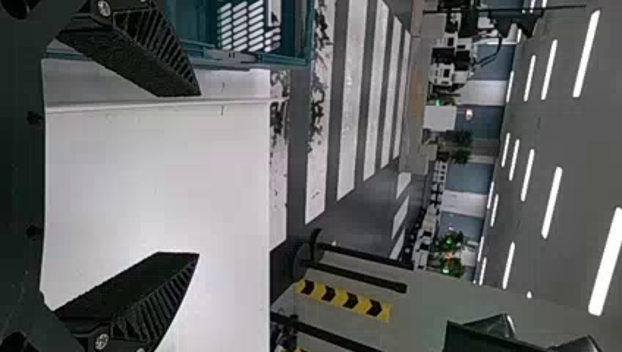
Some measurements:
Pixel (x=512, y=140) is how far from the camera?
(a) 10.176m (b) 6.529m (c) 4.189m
(a)
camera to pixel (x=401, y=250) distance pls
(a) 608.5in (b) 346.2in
(b)
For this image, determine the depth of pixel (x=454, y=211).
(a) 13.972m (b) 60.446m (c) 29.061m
(a)
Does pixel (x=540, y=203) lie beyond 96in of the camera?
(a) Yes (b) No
(a)
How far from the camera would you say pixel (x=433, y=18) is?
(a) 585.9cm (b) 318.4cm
(a)
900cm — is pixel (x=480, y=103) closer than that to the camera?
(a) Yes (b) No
(b)
